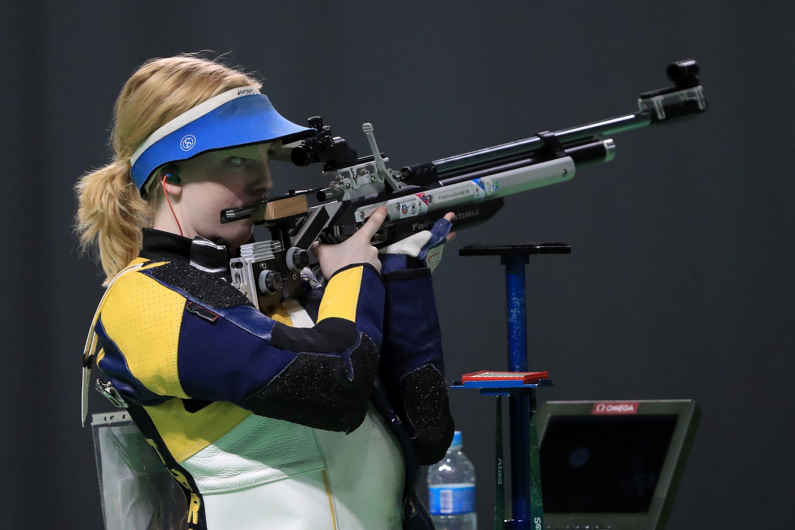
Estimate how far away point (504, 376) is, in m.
9.330
